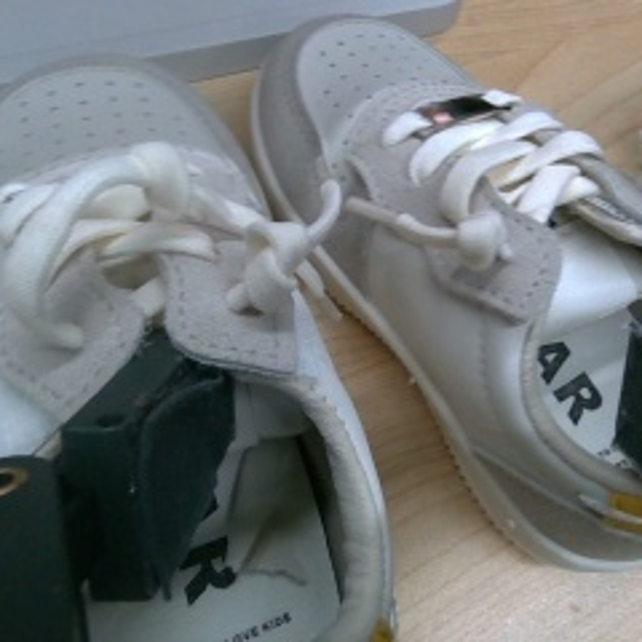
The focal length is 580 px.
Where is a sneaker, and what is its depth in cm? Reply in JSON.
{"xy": [498, 252], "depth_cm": 10.3}
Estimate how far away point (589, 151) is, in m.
0.120
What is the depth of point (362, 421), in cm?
15.3
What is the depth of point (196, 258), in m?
0.088
